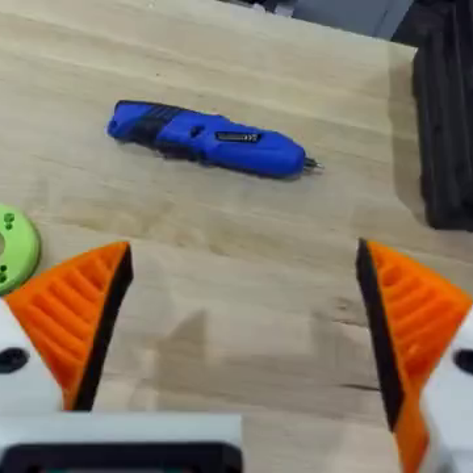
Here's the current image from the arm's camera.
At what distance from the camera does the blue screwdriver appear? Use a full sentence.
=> From where the picture was taken, the blue screwdriver is about 48.8cm away.
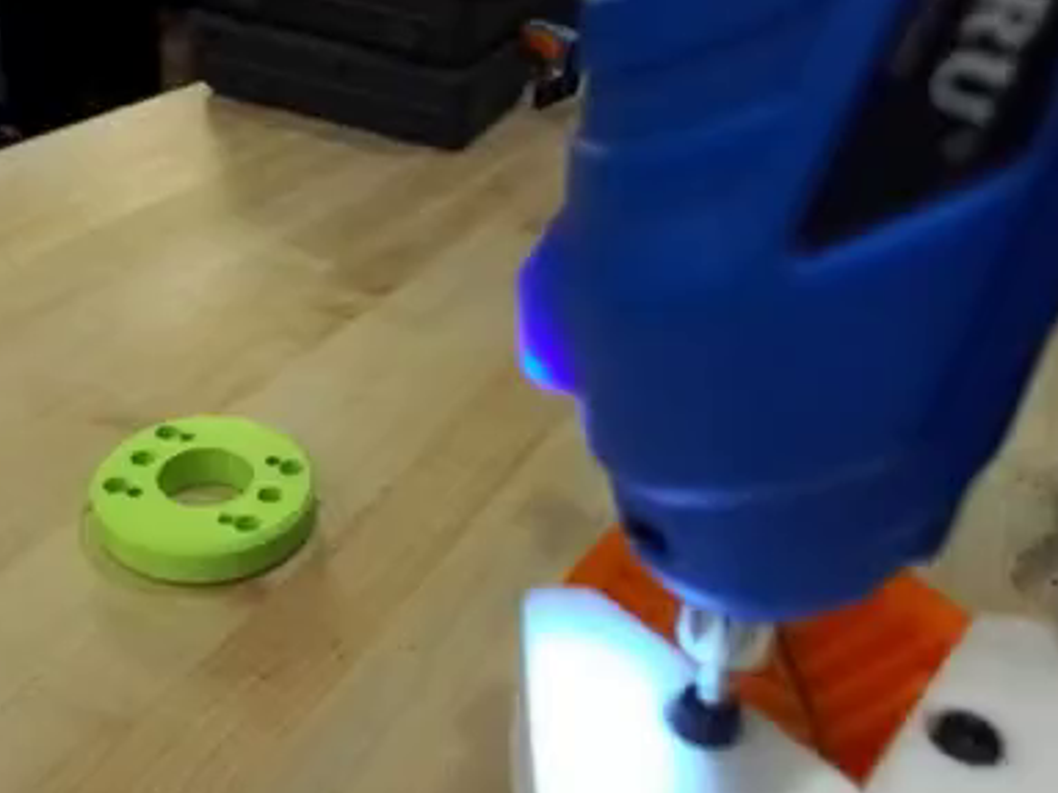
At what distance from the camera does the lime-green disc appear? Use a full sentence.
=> From where the picture was taken, the lime-green disc is about 43.0cm away.
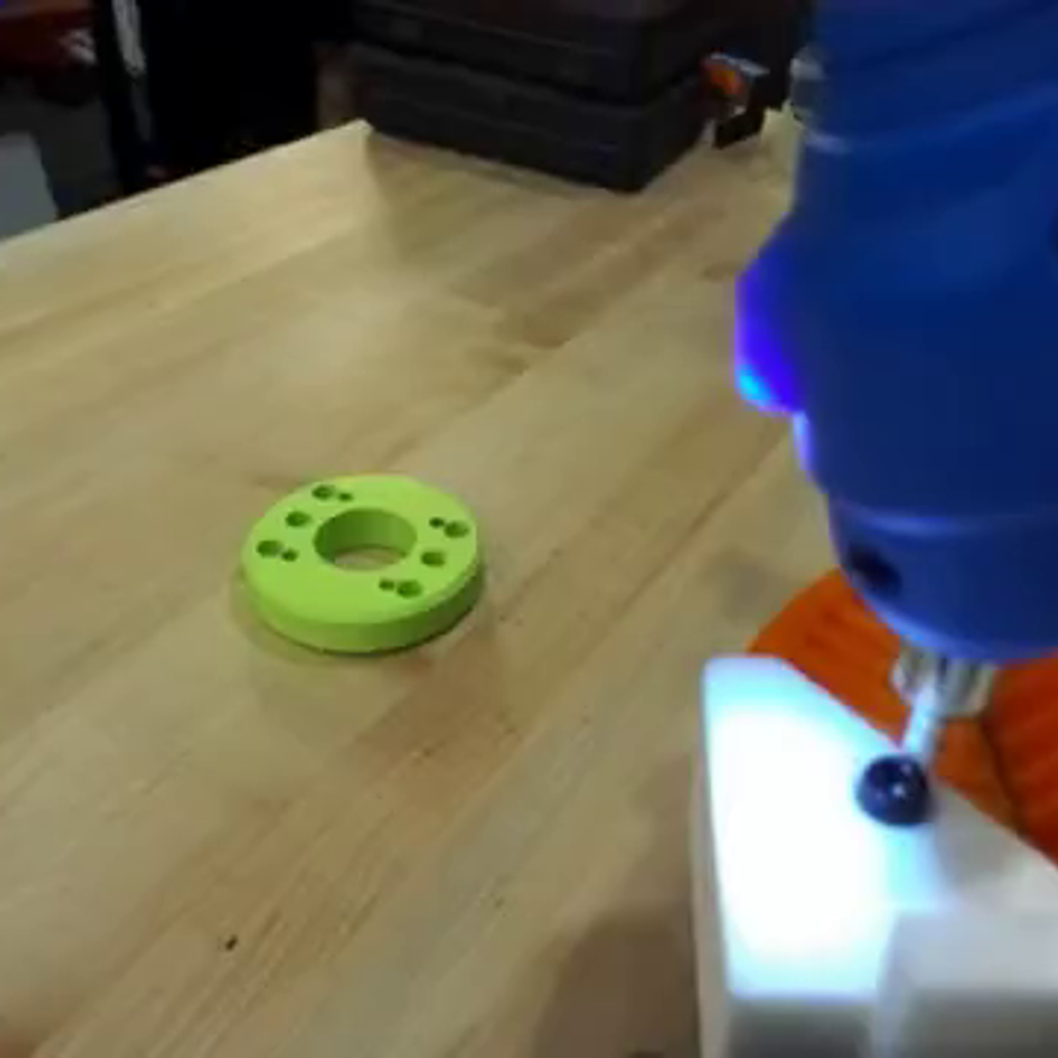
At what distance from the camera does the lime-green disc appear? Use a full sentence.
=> From where the picture was taken, the lime-green disc is about 43.0cm away.
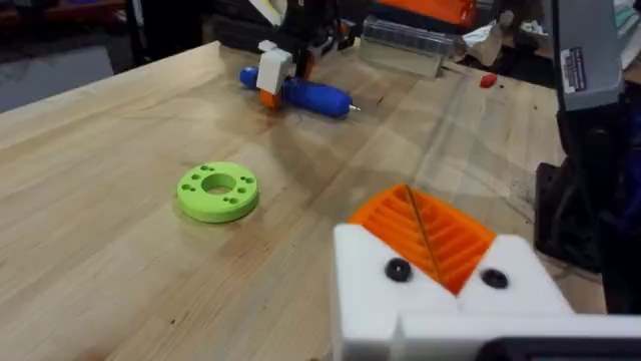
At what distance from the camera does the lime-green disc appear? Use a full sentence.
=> From where the picture was taken, the lime-green disc is about 43.0cm away.
